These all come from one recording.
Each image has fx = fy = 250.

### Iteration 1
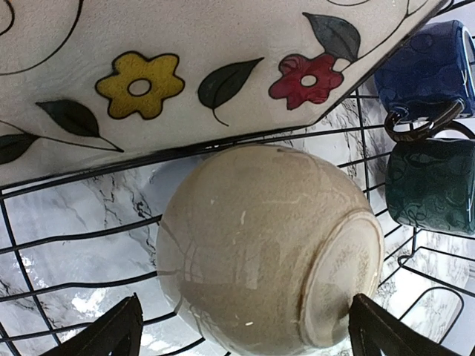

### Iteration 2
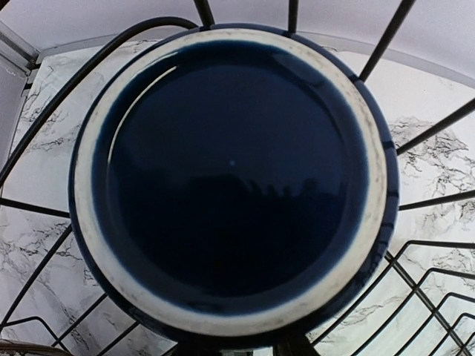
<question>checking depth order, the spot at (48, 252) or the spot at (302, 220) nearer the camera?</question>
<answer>It's the spot at (302, 220).</answer>
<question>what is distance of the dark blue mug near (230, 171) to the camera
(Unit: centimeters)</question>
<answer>I'd estimate 7.9 centimeters.</answer>
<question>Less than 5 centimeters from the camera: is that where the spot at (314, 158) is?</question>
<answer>No.</answer>
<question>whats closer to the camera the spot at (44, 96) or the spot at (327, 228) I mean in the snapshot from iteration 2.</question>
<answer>I'd say the spot at (327, 228).</answer>
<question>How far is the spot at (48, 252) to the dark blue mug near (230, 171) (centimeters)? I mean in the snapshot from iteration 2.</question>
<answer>Just about 19.3 centimeters.</answer>
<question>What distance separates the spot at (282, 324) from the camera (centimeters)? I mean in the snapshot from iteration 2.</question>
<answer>I'd say 6.1 centimeters.</answer>
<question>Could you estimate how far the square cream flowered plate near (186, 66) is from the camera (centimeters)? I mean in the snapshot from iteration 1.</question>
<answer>The square cream flowered plate near (186, 66) sits about 8.5 centimeters away.</answer>
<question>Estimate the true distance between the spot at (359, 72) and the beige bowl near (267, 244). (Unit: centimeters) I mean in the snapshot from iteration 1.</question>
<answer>I'd say 9.9 centimeters.</answer>
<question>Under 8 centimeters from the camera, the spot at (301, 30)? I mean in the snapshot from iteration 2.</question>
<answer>No.</answer>
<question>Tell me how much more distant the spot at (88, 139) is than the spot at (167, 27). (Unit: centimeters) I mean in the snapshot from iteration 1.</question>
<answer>About 2.6 centimeters.</answer>
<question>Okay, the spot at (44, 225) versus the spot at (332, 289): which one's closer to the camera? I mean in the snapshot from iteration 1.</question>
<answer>It's the spot at (332, 289).</answer>
